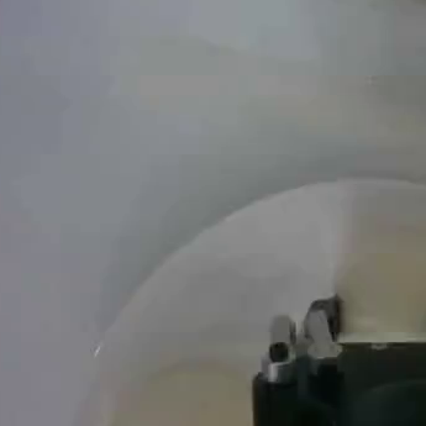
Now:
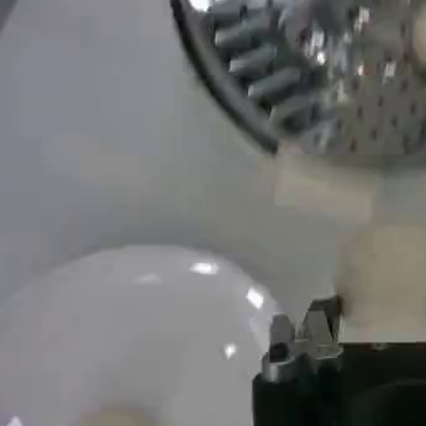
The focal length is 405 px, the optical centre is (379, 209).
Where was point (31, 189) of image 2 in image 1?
[112, 137]
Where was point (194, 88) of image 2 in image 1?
out of view
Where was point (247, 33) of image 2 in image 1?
out of view
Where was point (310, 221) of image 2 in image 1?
out of view
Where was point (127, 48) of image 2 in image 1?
out of view
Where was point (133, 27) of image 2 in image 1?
out of view
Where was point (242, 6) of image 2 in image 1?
out of view
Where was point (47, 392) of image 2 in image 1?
out of view
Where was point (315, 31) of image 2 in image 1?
out of view
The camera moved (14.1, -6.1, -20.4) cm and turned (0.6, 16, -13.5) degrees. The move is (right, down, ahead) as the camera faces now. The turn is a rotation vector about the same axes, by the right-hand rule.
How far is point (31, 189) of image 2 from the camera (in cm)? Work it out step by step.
Same point in image 1: (112, 137)
Lens distortion: too large to triangulate
Depth by eye ~ 38.4 cm
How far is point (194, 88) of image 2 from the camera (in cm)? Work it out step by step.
Same point in image 1: out of view, so can't triangulate
Depth by eye ~ 44.2 cm
